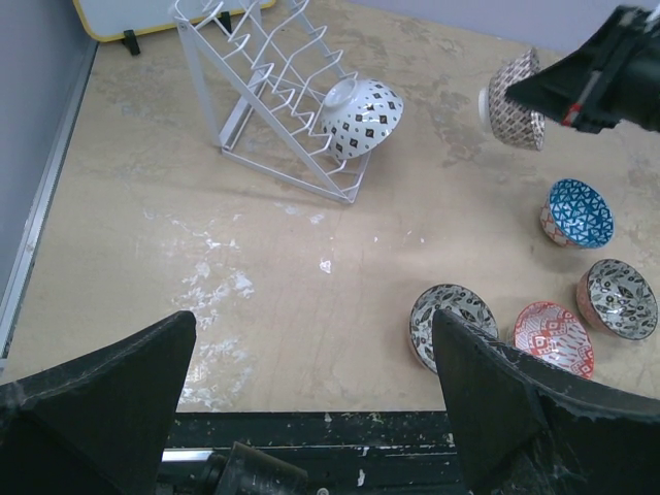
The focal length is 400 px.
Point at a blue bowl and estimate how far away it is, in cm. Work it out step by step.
Pixel: (581, 211)
Endpoints: (553, 184), (606, 242)
Apparent span = sqrt((606 - 553)**2 + (242 - 184)**2) = 79 px
Actual span ~ 11.7 cm
Depth = focal length * actual span / apparent span = 400 * 11.7 / 79 = 59.2 cm
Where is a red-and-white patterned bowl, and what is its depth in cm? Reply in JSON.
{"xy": [549, 332], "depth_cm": 55.1}
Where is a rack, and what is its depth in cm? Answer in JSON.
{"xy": [271, 66], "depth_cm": 45.5}
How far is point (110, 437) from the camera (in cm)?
9.5
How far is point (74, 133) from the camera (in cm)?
51.5
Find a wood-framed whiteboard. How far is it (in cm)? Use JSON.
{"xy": [106, 20], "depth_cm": 53.6}
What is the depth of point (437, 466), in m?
0.470
